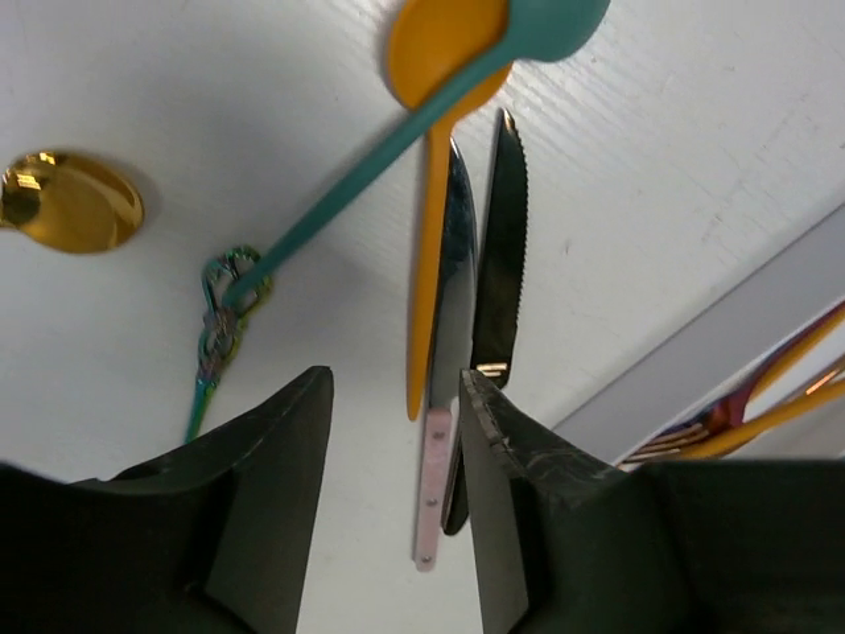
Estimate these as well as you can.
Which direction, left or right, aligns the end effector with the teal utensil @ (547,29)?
right
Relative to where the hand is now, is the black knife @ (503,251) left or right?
right
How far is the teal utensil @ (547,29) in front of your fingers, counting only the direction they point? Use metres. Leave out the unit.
0.091
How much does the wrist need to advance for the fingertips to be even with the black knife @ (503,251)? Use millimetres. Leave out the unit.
70
